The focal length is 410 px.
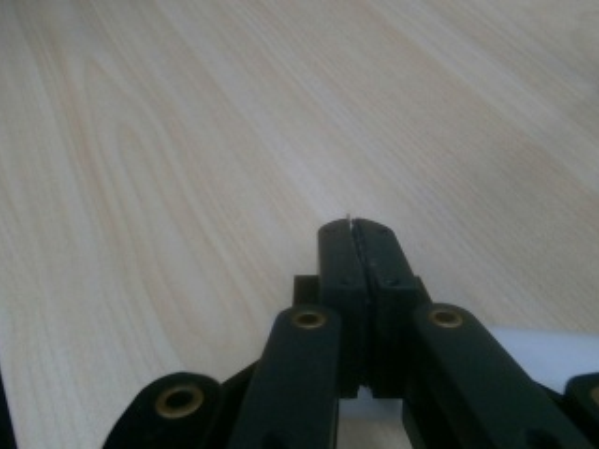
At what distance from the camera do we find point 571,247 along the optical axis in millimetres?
125

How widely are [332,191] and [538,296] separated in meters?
0.07

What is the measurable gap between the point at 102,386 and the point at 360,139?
4.71 inches

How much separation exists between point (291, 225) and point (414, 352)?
0.258 ft

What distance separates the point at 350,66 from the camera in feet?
0.56

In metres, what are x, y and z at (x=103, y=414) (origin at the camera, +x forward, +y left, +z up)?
(0.120, 0.057, -0.056)

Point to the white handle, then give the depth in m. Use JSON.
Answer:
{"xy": [573, 354], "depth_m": 0.089}

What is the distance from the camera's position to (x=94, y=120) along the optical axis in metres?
0.17

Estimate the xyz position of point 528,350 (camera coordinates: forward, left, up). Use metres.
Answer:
(0.091, -0.052, -0.029)

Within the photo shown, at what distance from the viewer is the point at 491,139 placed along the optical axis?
5.78 inches

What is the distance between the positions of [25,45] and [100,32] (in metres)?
0.04

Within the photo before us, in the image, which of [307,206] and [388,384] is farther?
[307,206]

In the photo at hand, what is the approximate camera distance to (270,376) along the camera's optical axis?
0.187ft

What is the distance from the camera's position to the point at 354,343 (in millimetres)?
76

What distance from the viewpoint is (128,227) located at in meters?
0.15

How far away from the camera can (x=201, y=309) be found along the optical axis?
0.430 feet

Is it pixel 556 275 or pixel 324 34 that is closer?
pixel 556 275
